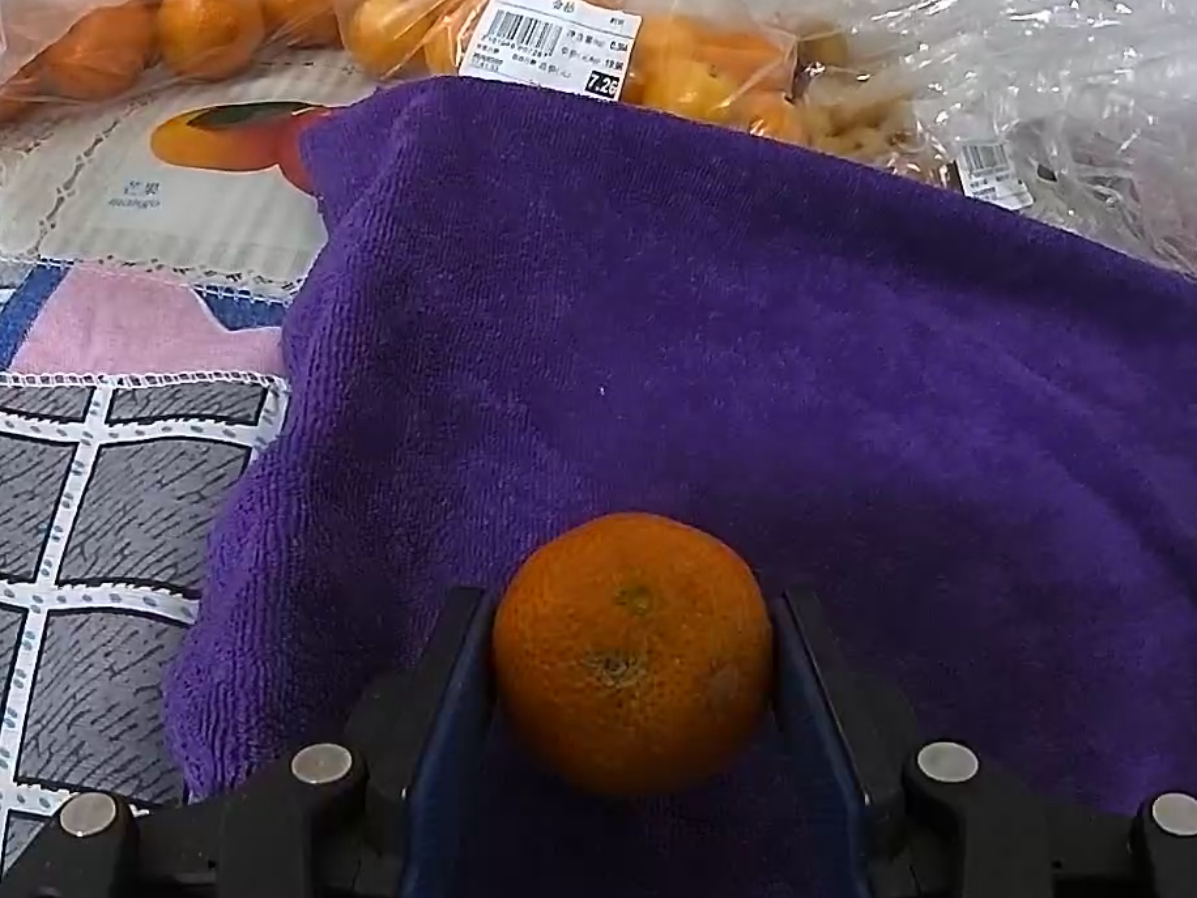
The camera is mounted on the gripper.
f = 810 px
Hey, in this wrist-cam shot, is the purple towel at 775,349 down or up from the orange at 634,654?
up
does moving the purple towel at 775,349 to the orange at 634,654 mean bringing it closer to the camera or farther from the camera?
closer
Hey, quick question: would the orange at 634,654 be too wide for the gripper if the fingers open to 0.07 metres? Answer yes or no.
no
